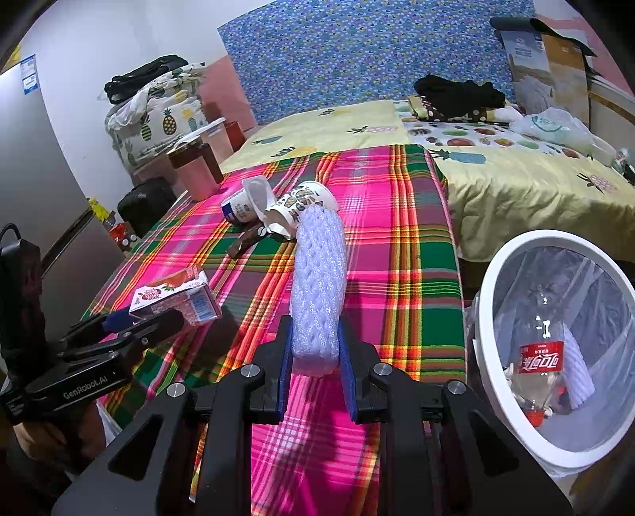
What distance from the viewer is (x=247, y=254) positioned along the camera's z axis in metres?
0.293

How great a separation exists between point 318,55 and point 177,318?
4.787 ft

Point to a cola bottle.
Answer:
[539, 357]

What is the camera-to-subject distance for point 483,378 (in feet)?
0.397

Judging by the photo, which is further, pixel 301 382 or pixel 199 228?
pixel 199 228

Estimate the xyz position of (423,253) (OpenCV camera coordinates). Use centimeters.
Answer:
(10.6, -1.0, 21.4)

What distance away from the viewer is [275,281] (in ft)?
0.802

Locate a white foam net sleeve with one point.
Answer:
[317, 286]

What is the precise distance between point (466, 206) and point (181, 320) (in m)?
0.540

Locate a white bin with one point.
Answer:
[495, 293]

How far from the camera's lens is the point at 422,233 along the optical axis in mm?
233

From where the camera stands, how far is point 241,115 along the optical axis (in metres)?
1.356

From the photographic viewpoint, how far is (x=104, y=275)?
1.975 feet

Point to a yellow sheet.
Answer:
(516, 178)

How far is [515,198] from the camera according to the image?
377mm

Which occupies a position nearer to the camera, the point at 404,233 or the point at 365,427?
the point at 365,427

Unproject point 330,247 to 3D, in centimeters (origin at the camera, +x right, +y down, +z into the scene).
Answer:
(1.1, -1.0, 14.8)

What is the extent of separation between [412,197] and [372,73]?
47.18 inches

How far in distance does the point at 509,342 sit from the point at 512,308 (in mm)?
49

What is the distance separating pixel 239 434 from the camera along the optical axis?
0.048 m

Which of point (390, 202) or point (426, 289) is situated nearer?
point (426, 289)
